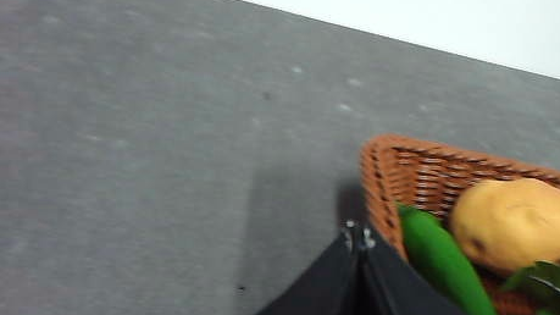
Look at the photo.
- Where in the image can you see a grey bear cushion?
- No grey bear cushion in this image
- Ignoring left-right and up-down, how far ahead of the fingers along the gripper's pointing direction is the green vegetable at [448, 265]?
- About 14.6 centimetres
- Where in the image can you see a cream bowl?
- No cream bowl in this image
